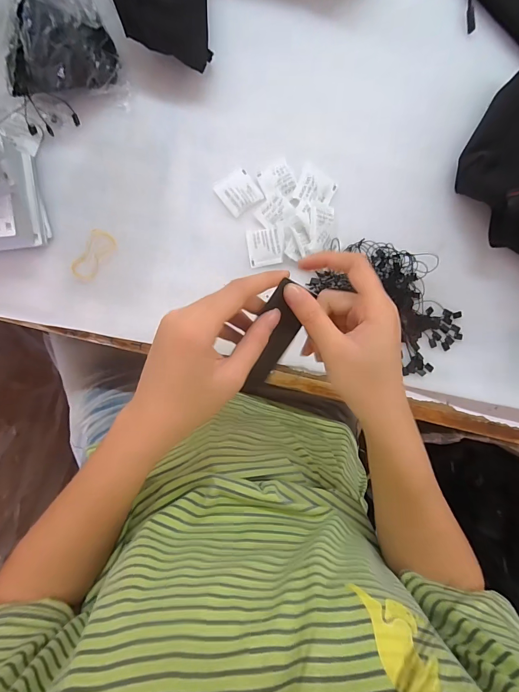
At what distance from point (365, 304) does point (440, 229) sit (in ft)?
0.773

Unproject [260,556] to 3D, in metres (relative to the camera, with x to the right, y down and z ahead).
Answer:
(0.001, 0.155, 0.256)

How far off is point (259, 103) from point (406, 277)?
251 mm

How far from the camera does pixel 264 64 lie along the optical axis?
1.231 feet

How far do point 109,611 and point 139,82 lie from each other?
1.514ft

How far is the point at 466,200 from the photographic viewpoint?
39.8 centimetres

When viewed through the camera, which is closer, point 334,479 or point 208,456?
point 208,456

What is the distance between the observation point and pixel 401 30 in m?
0.392

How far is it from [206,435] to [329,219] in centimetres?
26.5

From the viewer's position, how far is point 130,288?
0.370 m

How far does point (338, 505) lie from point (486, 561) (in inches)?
29.21

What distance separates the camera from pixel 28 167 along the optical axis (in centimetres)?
34.8

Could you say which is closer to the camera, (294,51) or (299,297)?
(299,297)

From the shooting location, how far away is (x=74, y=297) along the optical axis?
14.30 inches

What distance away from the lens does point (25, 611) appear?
0.251 metres

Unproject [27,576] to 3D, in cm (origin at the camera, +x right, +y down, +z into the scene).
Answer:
(-17.7, 17.6, 26.6)

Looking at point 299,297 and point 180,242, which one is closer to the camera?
point 299,297

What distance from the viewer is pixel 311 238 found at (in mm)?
370

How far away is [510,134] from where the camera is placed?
14.49 inches

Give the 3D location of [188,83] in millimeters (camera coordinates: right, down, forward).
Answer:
(-75, -279, 368)

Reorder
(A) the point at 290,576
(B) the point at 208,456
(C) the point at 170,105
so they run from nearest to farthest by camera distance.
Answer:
(A) the point at 290,576, (B) the point at 208,456, (C) the point at 170,105

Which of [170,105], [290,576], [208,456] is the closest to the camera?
[290,576]

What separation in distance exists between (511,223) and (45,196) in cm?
48.3
